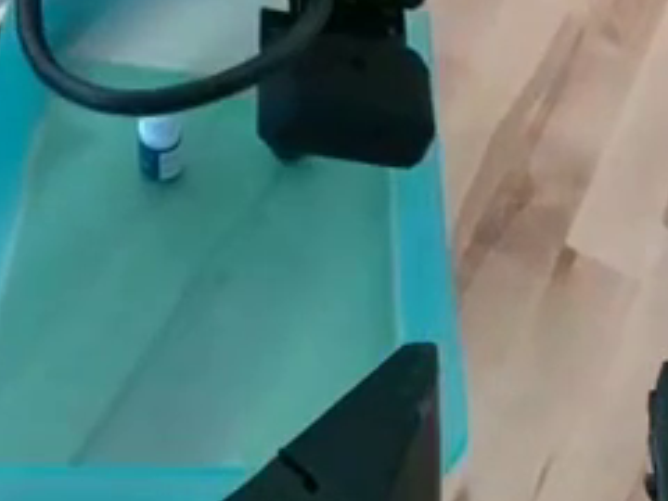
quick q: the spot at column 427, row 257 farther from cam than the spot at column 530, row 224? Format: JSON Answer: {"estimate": false}
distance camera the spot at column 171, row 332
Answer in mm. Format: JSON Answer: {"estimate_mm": 399}
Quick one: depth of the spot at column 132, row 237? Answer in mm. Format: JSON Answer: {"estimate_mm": 423}
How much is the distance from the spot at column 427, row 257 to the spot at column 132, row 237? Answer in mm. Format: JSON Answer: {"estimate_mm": 135}
